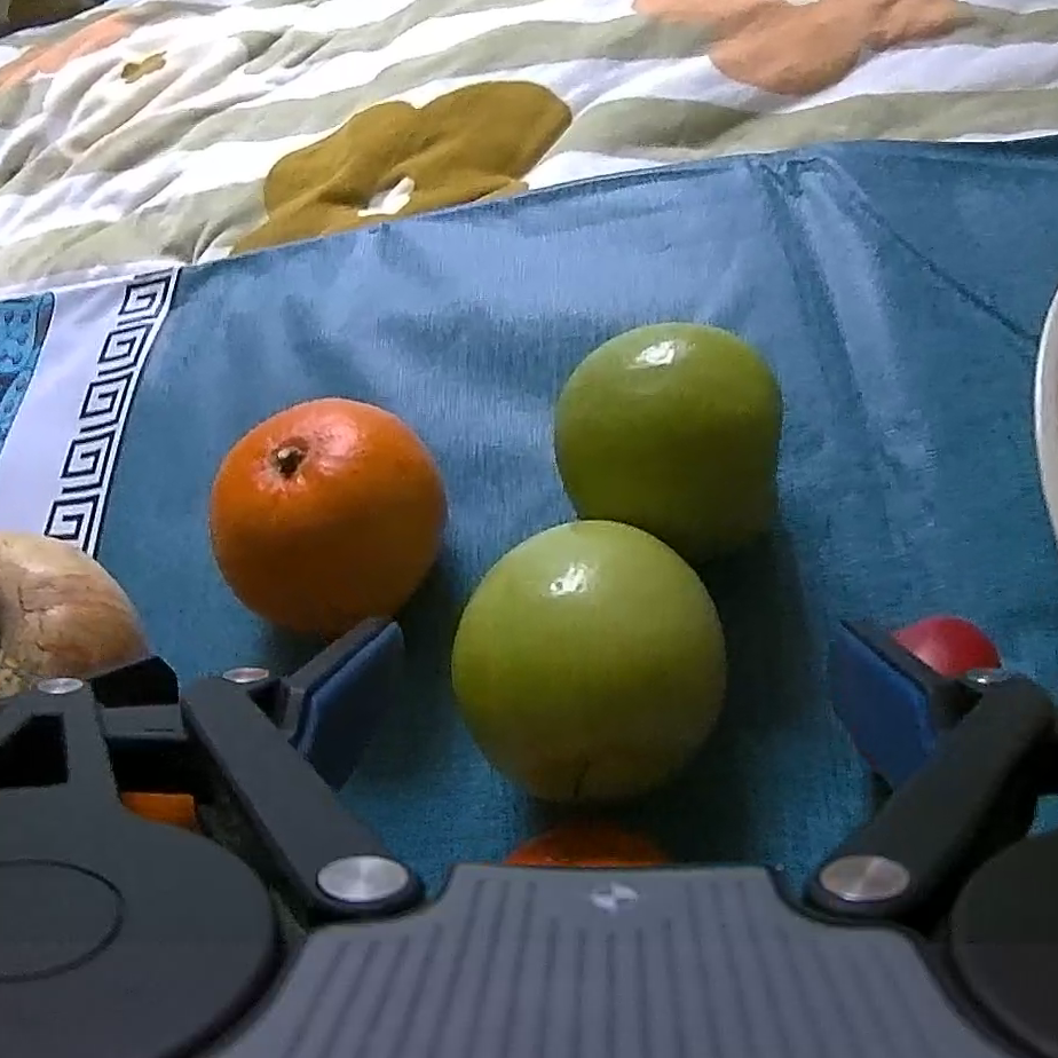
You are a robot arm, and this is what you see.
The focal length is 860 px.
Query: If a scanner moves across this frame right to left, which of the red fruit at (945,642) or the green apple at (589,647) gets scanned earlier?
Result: The red fruit.
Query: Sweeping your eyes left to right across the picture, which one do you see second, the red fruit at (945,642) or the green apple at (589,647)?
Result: The red fruit.
